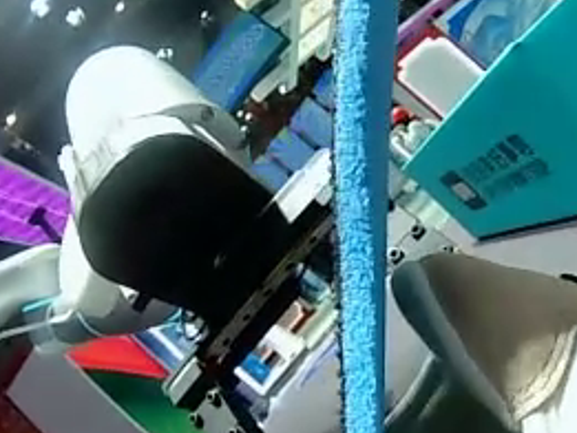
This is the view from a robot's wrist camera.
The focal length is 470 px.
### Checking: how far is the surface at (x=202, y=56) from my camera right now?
311.9 inches

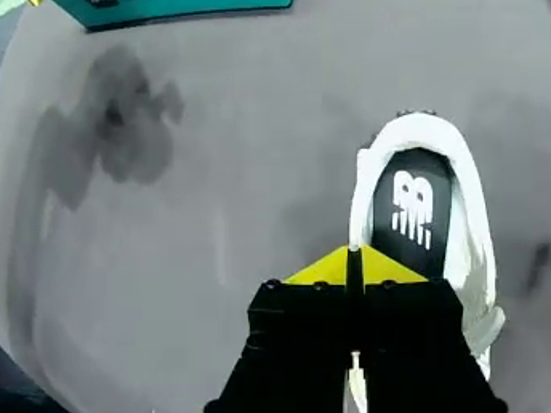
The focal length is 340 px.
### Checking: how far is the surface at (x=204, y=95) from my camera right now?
13.9 inches

